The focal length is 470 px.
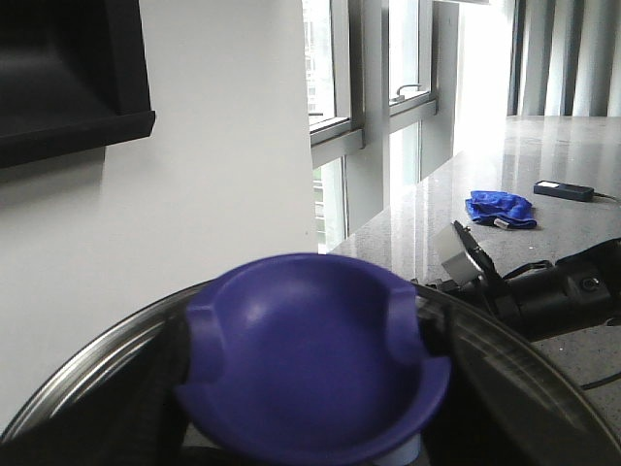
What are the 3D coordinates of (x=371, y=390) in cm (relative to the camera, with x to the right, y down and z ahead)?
(1.2, 3.5, 9.3)

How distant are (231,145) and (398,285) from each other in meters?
0.542

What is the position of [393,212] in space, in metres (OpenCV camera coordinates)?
(0.188, 0.001, 1.089)

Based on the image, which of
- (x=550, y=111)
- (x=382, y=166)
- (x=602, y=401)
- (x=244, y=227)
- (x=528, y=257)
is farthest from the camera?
(x=550, y=111)

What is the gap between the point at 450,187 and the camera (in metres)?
1.237

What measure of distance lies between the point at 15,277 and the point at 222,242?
0.261m

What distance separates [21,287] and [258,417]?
1.335 feet

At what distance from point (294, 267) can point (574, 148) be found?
1697 millimetres

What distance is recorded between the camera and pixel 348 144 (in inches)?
63.91

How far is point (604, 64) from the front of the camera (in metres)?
2.026

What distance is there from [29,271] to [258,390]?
1.320 ft

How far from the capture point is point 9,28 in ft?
1.191

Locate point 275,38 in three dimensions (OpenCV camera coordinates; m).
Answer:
(-0.050, -0.240, 0.663)

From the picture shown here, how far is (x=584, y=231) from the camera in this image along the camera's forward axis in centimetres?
90.7

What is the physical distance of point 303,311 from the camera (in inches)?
4.32

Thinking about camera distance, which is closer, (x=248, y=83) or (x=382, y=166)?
(x=248, y=83)

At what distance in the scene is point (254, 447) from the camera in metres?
0.074

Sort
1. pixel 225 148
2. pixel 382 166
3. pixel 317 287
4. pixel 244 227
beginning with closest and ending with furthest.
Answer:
1. pixel 317 287
2. pixel 225 148
3. pixel 244 227
4. pixel 382 166

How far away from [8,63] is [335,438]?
1.268ft

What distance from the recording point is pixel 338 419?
8.9cm

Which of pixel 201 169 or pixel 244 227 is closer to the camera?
pixel 201 169

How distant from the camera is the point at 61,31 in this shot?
390 millimetres

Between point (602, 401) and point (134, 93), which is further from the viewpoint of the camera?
point (602, 401)
